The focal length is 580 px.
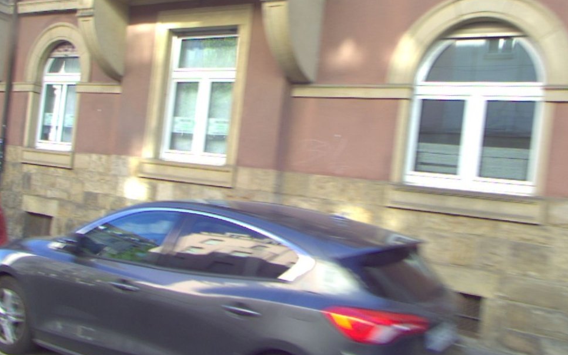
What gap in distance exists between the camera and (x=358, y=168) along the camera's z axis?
7450 mm

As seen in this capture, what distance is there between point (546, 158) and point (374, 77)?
2255mm

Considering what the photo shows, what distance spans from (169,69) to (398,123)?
380 cm

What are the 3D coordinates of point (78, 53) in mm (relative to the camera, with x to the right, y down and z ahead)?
(-3649, -2106, 10259)

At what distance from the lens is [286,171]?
797 centimetres

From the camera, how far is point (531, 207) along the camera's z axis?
20.9 ft

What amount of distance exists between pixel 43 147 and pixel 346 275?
29.5 feet

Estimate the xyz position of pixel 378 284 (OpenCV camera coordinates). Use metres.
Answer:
(0.56, 0.61, 3.44)

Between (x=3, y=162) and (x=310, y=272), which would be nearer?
(x=310, y=272)

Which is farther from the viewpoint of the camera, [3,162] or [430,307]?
[3,162]

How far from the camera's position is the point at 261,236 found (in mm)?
3649

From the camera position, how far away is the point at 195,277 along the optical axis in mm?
3763

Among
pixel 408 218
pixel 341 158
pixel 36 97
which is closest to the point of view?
pixel 408 218

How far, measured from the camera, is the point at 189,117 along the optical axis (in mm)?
9133

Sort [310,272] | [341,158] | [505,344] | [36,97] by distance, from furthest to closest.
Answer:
[36,97] → [341,158] → [505,344] → [310,272]

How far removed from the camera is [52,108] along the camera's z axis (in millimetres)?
11329

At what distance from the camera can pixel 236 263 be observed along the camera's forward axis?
3783 mm

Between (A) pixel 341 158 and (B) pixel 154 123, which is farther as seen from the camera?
(B) pixel 154 123

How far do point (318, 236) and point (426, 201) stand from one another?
3.65 metres

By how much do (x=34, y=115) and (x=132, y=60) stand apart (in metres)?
2.89

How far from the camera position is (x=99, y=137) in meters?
9.84

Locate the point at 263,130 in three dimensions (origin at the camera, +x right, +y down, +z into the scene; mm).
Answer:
(-291, -605, 7887)

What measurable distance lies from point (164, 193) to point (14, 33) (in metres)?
5.04
